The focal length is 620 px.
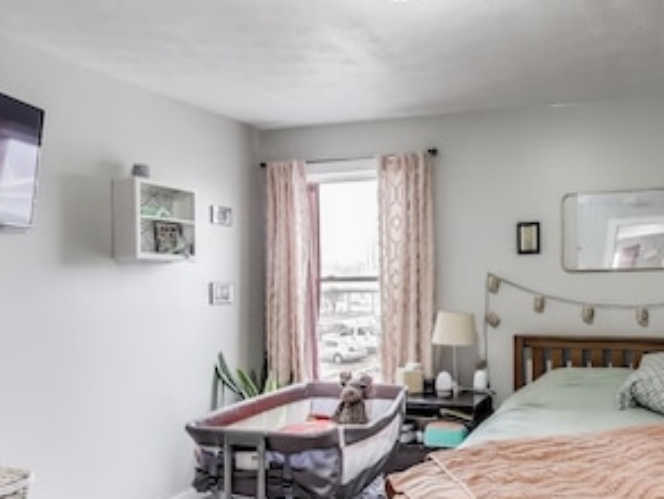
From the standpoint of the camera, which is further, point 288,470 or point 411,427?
point 411,427

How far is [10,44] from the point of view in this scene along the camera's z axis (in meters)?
3.16

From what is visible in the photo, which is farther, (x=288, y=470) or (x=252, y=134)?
(x=252, y=134)

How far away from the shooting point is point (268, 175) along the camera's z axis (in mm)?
4518

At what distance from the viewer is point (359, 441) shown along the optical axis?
7.48ft

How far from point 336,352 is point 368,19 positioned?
242 centimetres

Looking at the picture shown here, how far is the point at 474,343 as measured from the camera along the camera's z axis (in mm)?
3757

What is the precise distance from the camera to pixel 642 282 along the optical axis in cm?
338

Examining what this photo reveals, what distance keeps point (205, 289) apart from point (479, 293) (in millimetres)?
1751

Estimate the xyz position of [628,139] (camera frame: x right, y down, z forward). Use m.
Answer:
(1.77, -0.65, 3.49)

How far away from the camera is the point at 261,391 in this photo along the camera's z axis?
4411 mm

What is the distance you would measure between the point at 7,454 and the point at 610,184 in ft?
11.1

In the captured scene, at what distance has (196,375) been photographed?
4.03 meters

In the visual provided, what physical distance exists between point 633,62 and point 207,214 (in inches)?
105

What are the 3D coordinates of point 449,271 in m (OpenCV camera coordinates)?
(0.79, 0.15, 3.96)

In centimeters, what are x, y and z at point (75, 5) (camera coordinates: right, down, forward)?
(-95, -92, 277)

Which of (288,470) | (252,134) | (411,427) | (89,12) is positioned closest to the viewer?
(288,470)

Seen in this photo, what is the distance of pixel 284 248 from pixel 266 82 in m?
1.21

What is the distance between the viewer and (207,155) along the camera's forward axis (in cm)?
421

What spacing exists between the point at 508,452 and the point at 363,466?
59 centimetres

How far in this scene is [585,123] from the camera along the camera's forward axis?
142 inches

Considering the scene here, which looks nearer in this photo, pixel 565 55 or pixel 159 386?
pixel 565 55

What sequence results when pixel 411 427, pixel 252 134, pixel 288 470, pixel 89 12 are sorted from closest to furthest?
1. pixel 288 470
2. pixel 89 12
3. pixel 411 427
4. pixel 252 134
